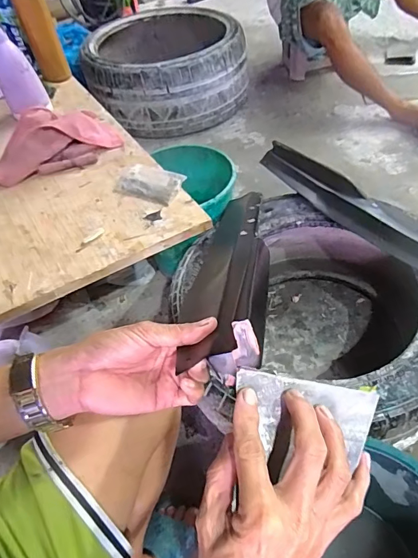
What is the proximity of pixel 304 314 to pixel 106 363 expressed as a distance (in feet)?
2.470

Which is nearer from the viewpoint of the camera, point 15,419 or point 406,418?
point 15,419

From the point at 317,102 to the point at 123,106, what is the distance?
751mm

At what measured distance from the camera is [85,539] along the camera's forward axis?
45.0cm

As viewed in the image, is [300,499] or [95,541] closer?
[300,499]

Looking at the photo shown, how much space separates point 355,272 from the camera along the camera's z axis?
40.97 inches

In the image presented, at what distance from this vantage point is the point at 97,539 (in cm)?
45.7

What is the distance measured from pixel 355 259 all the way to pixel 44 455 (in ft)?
2.852

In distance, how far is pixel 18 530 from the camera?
1.410ft

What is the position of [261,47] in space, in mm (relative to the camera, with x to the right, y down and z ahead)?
(271, -1074, 2101)

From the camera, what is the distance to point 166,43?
193.5 centimetres

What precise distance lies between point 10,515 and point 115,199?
0.519 metres

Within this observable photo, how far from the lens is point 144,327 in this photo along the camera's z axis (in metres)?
0.336

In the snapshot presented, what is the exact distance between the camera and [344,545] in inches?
21.60

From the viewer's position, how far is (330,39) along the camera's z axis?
59.66 inches

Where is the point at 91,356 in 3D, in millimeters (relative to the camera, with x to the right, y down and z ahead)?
(-89, 63, 322)

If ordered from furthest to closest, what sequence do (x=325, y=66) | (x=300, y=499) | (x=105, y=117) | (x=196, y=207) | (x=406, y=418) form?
(x=325, y=66) → (x=105, y=117) → (x=196, y=207) → (x=406, y=418) → (x=300, y=499)

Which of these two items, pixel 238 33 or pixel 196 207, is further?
pixel 238 33

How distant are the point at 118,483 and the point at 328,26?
1.573 metres

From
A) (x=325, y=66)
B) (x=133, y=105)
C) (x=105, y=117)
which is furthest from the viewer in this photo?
(x=325, y=66)

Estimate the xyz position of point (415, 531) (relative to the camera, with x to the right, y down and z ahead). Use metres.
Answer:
(0.307, 0.376, 0.524)

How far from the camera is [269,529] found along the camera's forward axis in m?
0.209

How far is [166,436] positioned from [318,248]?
2.361ft
